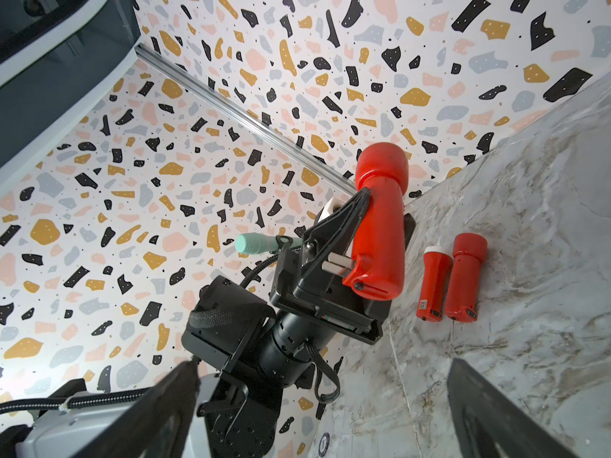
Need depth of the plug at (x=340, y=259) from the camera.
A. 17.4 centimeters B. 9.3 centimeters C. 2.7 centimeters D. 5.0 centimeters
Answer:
A
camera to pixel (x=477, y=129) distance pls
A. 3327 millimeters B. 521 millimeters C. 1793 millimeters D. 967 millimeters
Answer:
B
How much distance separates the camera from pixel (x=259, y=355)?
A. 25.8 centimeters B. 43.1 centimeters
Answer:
A
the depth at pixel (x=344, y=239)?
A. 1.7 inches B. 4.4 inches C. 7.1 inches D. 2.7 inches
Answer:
C
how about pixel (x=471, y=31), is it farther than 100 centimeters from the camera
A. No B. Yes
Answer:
A
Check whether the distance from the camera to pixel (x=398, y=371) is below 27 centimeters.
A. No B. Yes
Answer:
A
